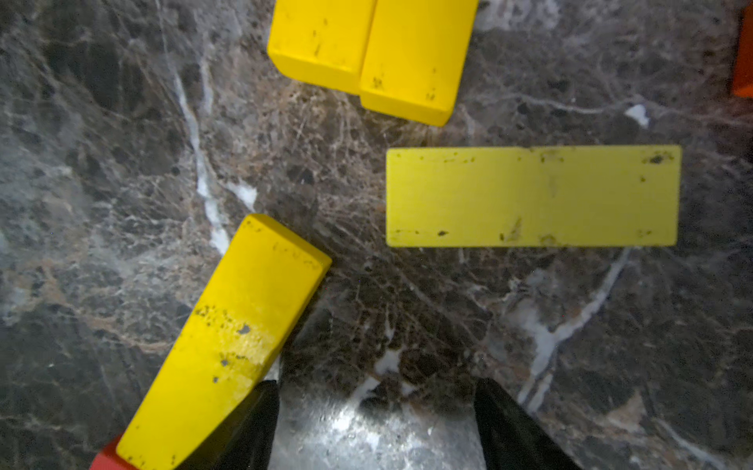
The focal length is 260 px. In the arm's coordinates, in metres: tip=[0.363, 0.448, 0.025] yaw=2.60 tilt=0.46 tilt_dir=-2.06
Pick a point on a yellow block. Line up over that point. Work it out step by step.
Yellow block: at (542, 196)
Where the gripper would land: (374, 384)
Offset right in the picture ≈ 0.052 m
Offset up in the picture ≈ 0.064 m
Picture right, in the arm's axes = (cos(yaw), sin(yaw)) = (cos(2.60), sin(2.60)) = (-0.857, 0.516)
Picture up, in the arm's axes = (-sin(yaw), cos(yaw)) = (-0.516, -0.857)
Move = offset right × picture right + offset up × picture up = 0.052 × (-0.857, 0.516) + 0.064 × (-0.516, -0.857) = (-0.078, -0.028) m
New position = tip + move = (0.363, 0.448) + (-0.078, -0.028) = (0.285, 0.420) m
Length of the move = √((-0.078)² + (-0.028)²) = 0.083 m
Lined up to begin with (within 0.02 m)? 0.083 ≥ 0.02, so no
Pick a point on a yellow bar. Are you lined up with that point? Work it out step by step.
Yellow bar: at (419, 38)
Where the gripper would land: (374, 384)
Offset right in the picture ≈ 0.014 m
Offset up in the picture ≈ 0.107 m
Picture right, in the arm's axes = (cos(yaw), sin(yaw)) = (cos(2.60), sin(2.60)) = (-0.857, 0.516)
Picture up, in the arm's axes = (-sin(yaw), cos(yaw)) = (-0.516, -0.857)
Move = offset right × picture right + offset up × picture up = 0.014 × (-0.857, 0.516) + 0.107 × (-0.516, -0.857) = (-0.067, -0.084) m
New position = tip + move = (0.363, 0.448) + (-0.067, -0.084) = (0.296, 0.364) m
Length of the move = √((-0.067)² + (-0.084)²) = 0.107 m
Lined up (within 0.02 m)? 0.107 ≥ 0.02, so no
